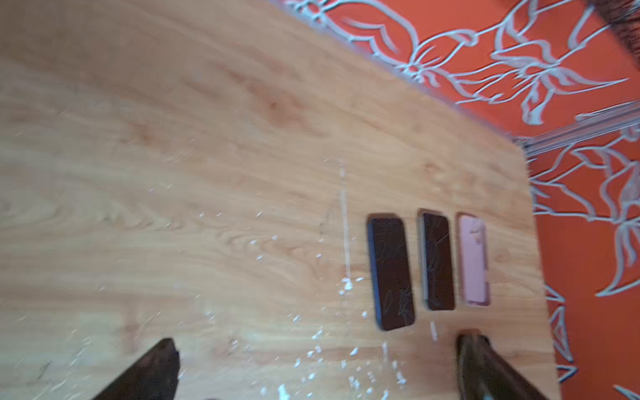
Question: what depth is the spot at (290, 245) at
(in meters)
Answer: 0.355 m

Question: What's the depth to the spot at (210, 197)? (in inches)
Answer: 12.4 in

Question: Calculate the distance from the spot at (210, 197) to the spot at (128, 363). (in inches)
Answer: 6.3 in

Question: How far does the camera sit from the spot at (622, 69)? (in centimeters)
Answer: 53.6 cm

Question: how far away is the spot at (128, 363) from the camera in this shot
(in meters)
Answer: 0.253 m

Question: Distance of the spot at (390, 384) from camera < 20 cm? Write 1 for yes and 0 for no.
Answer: 0

